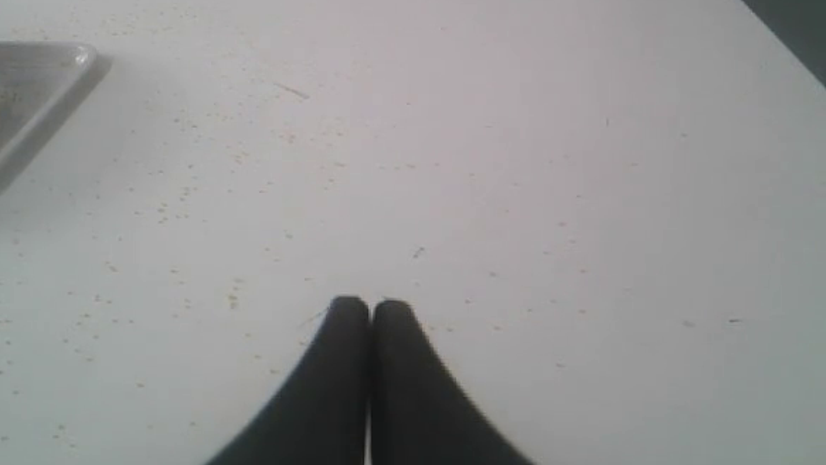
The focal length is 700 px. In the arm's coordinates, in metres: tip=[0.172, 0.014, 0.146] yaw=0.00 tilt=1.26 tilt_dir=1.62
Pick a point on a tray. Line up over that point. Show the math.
Tray: at (17, 119)
Going straight down, the gripper lands: below the picture
Offset right in the picture ≈ -0.253 m
Offset up in the picture ≈ 0.314 m
Picture right, in the arm's axes = (cos(yaw), sin(yaw)) = (cos(0.00), sin(0.00)) = (1.000, 0.000)
Picture up, in the arm's axes = (-sin(yaw), cos(yaw)) = (0.000, 1.000)
Move = offset right * picture right + offset up * picture up = -0.253 * (1.000, 0.000) + 0.314 * (0.000, 1.000) = (-0.253, 0.314) m
Goal = tip + move = (0.172, 0.014) + (-0.253, 0.314) = (-0.081, 0.328) m
Length of the move = sqrt((-0.253)^2 + 0.314^2) = 0.403 m
Lined up already (within 0.02 m)? 0.403 >= 0.02, so no
